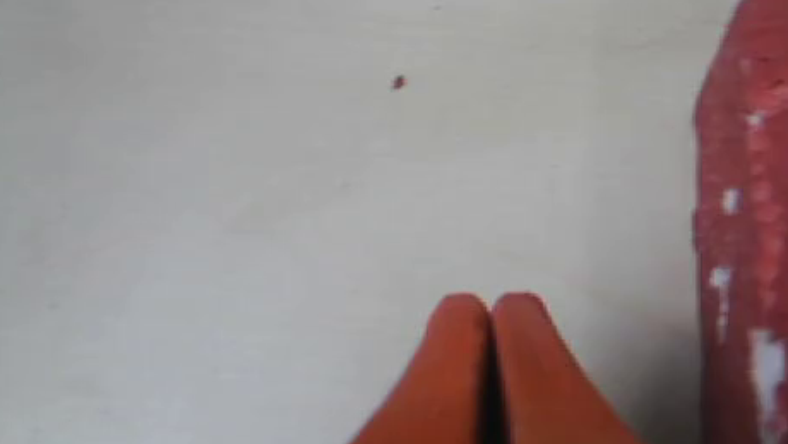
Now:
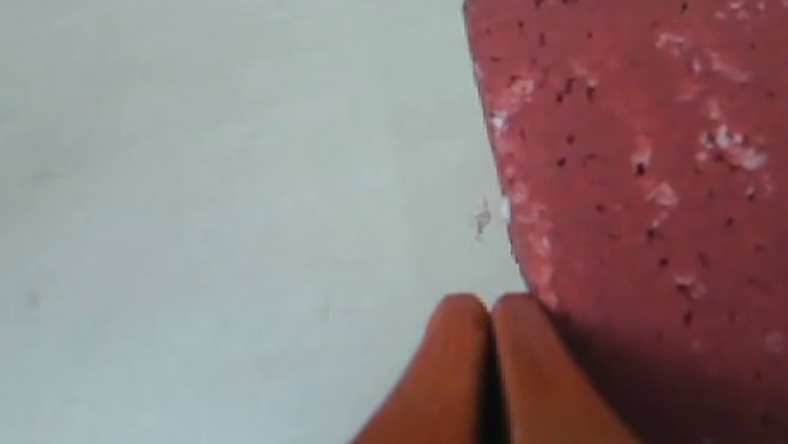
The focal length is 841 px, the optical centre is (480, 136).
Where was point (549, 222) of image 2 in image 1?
moved
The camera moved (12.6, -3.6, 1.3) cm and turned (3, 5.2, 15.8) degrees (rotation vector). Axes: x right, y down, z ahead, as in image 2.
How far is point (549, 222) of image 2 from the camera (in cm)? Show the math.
Match in image 1: it moved, so can't triangulate
Estimated depth ≈ 12.3 cm
